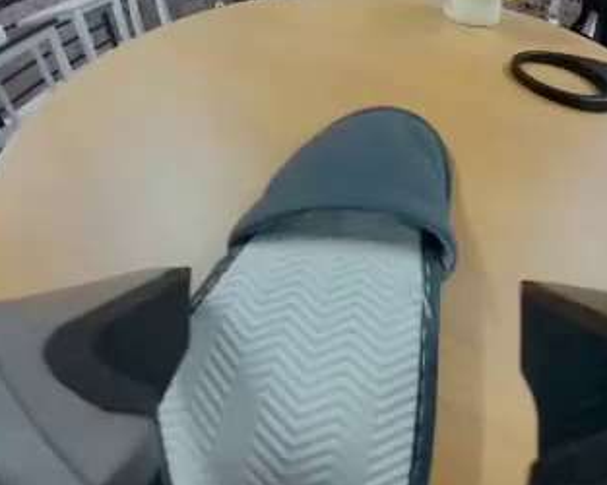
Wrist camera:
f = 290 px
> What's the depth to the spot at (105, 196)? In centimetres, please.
Roughly 23.0 centimetres from the viewpoint.
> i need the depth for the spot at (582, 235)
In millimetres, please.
I'd say 152 millimetres.
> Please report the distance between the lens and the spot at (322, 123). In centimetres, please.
That's 25.5 centimetres.
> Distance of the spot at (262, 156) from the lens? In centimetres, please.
I'd say 23.7 centimetres.
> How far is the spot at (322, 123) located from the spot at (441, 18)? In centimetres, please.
Just about 44.4 centimetres.
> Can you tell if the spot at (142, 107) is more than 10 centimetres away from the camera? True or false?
true
